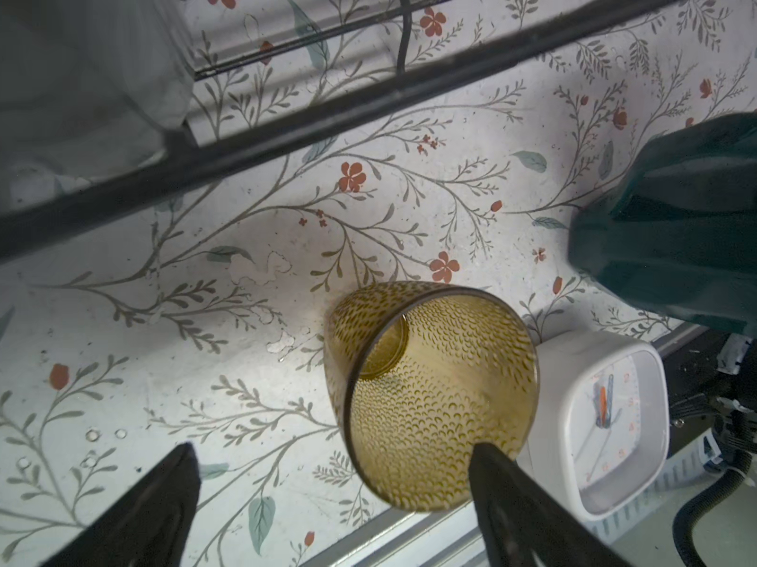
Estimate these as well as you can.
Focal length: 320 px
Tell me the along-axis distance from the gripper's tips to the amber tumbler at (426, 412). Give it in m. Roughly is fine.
0.04 metres

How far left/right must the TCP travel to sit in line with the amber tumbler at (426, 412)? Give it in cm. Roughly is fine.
4 centimetres to the right

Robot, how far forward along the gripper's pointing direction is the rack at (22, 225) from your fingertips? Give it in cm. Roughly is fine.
7 centimetres

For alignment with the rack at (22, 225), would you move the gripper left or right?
left

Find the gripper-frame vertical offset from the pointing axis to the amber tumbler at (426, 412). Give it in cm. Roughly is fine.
3 centimetres down

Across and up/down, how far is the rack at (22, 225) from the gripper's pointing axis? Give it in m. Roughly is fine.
0.14 metres to the left / 0.05 metres up

